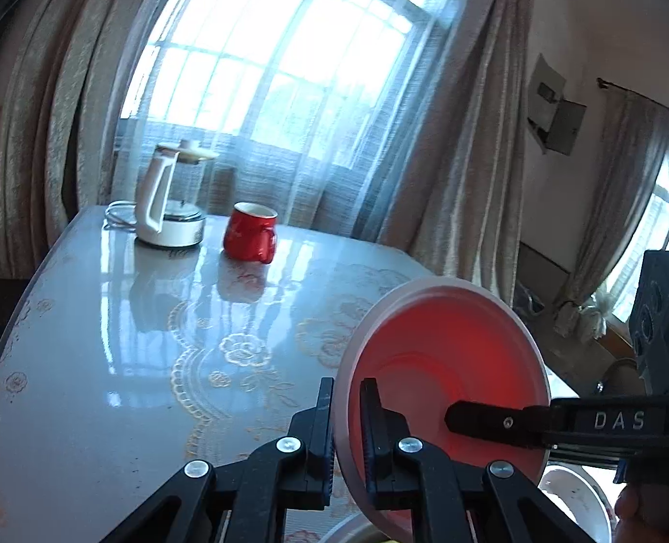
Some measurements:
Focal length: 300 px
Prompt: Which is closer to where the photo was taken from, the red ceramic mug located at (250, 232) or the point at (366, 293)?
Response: red ceramic mug located at (250, 232)

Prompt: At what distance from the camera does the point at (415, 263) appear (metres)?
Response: 0.951

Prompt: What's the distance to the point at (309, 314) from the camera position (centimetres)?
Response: 42.6

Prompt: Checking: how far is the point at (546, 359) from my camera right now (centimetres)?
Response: 178.9

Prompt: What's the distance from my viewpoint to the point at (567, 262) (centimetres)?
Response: 178.3

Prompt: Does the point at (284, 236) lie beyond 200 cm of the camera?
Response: No

